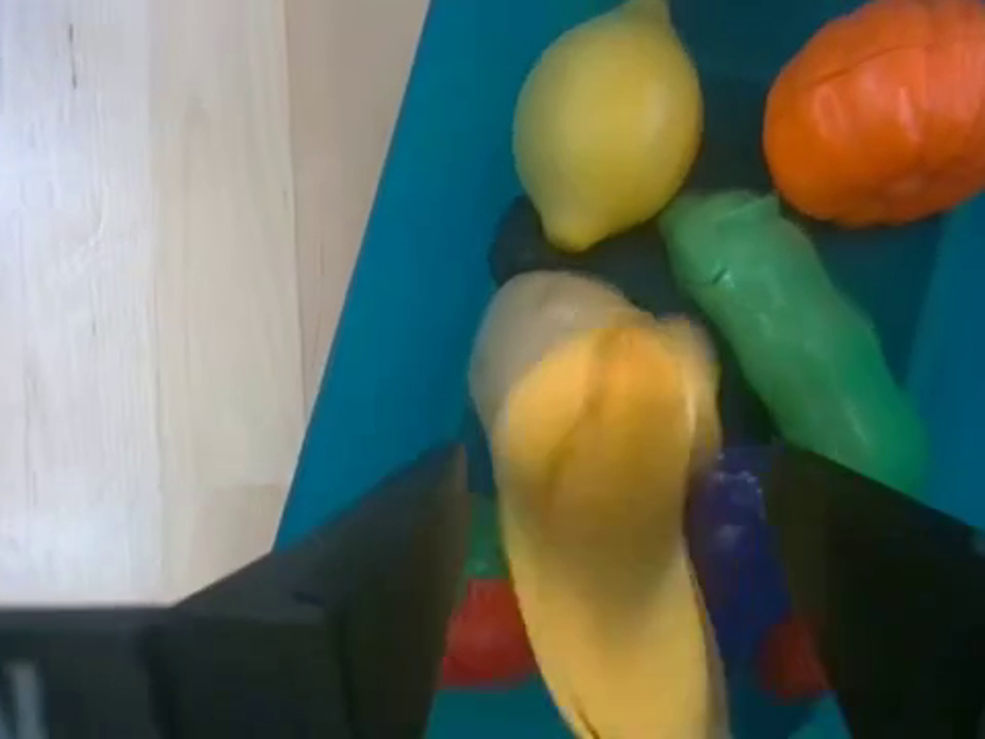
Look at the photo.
With scissors working up from the picture's bottom, which of the yellow banana or the lemon do they reach first?
The yellow banana.
Plotting raw top-origin pixel (x, y) centers on a standard y-up chart, which point sits nearer the chart's bottom, the lemon or the yellow banana?
The lemon.
